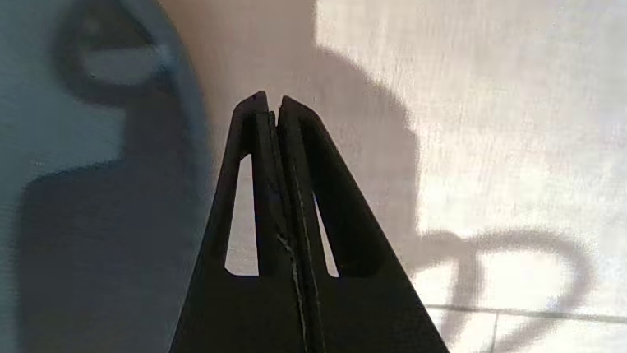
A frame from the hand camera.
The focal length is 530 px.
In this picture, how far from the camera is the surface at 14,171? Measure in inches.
About 6.3 inches.
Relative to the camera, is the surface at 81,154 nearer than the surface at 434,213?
Yes.
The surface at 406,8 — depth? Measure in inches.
About 7.0 inches.
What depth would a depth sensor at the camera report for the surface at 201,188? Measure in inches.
About 6.6 inches.
